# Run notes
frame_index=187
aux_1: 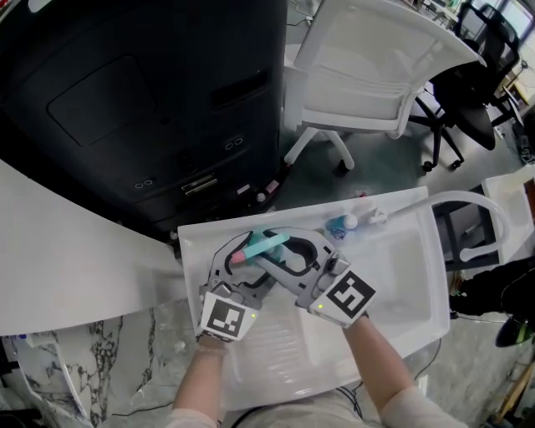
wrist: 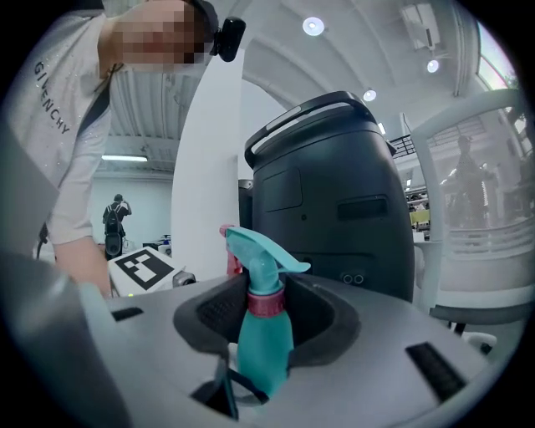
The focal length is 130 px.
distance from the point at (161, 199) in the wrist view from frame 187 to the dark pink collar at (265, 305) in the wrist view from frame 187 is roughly four hundred nine centimetres
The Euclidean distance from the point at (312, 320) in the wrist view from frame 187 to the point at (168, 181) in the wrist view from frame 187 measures four hundred twenty-seven centimetres.
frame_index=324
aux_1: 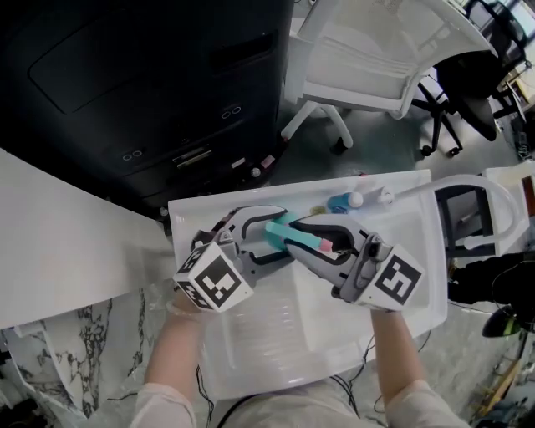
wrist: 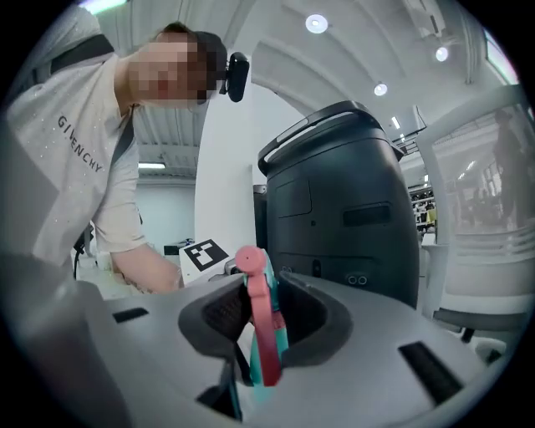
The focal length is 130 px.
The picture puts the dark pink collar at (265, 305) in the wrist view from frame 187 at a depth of nine centimetres.
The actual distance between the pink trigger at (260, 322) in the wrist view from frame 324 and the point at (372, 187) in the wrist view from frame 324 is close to thirty-five centimetres.
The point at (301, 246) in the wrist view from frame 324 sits thirty-nine centimetres from the camera.
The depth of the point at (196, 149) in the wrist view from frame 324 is two hundred forty-eight centimetres.
